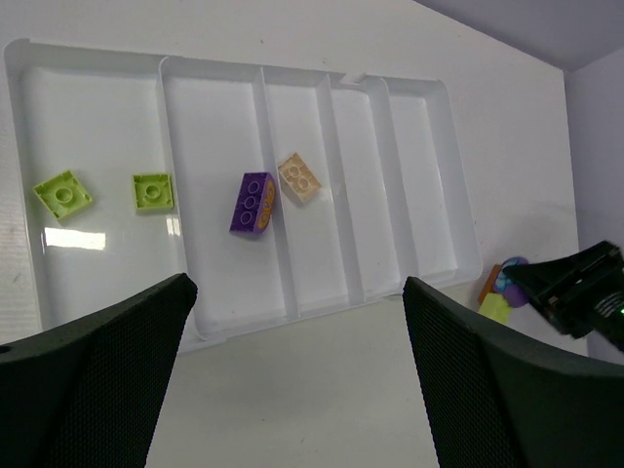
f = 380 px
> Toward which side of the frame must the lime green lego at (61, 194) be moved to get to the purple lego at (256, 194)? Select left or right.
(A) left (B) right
(B)
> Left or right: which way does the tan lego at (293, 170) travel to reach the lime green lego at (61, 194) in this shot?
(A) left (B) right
(A)
